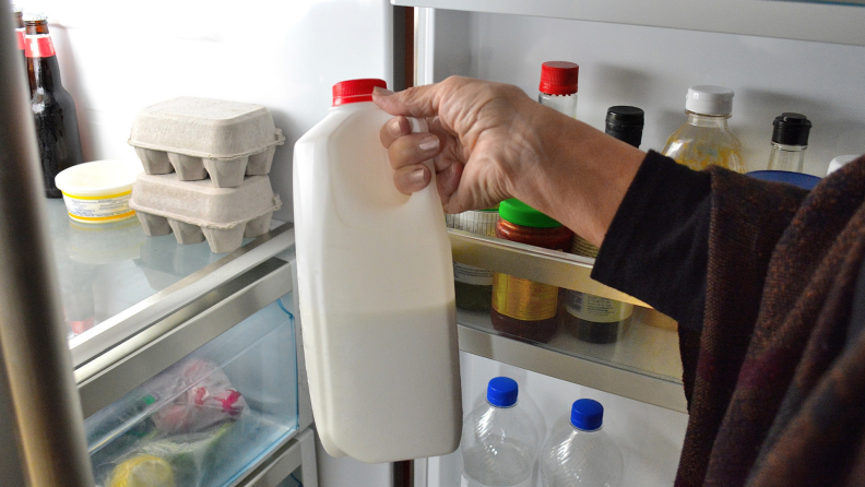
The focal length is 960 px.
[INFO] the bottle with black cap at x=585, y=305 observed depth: 84.7 centimeters
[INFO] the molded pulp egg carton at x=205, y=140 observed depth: 97.0 centimeters
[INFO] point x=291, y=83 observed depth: 102.9 centimeters
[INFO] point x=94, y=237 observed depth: 108.5 centimeters
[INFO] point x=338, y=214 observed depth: 73.5 centimeters
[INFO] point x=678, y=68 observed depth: 86.4 centimeters
